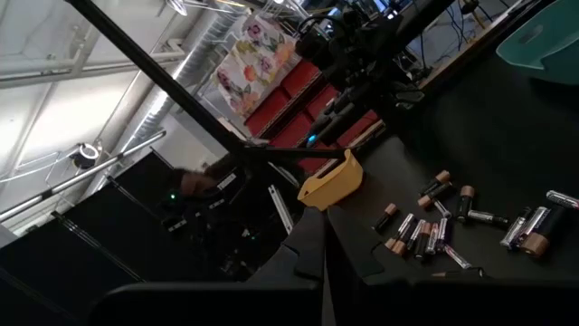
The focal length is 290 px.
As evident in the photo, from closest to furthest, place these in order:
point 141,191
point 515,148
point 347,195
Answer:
point 515,148, point 347,195, point 141,191

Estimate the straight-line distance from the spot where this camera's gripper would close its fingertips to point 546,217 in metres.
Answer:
0.26

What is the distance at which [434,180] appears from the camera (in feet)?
1.37

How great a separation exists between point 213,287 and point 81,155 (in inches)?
188.04

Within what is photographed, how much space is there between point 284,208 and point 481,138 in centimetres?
51.8

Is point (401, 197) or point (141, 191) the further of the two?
point (141, 191)

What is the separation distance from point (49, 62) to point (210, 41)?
1.98 metres

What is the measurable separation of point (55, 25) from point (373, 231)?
139.43 inches

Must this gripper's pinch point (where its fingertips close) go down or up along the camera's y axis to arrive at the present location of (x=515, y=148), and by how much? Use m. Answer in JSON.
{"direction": "up", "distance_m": 0.039}

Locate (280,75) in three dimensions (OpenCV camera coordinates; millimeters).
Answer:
(-104, -793, 2630)

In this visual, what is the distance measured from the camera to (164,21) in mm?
3624

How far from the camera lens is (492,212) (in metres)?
0.31

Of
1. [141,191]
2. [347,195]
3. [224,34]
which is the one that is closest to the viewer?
[347,195]

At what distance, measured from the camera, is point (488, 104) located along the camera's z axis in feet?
1.55

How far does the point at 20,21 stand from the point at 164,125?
1.98 meters

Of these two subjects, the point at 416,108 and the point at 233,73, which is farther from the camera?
the point at 233,73

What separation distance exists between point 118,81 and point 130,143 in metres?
0.92

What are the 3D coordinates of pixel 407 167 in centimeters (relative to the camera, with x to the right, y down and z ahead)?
(20.9, 0.6, 53.3)

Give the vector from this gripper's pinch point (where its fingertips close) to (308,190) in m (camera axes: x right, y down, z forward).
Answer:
(0.028, 0.042, 0.592)

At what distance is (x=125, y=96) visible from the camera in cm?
409.1

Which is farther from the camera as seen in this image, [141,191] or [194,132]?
[194,132]

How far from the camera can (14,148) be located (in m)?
3.16

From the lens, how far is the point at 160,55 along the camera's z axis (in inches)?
147.33

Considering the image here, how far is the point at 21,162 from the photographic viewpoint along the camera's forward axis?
130.44 inches

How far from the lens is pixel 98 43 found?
3282mm

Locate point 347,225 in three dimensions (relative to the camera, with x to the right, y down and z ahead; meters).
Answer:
(0.016, 0.017, 0.085)

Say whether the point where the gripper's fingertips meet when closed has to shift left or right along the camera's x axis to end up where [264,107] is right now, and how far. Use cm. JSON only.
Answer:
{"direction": "left", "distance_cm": 27.0}
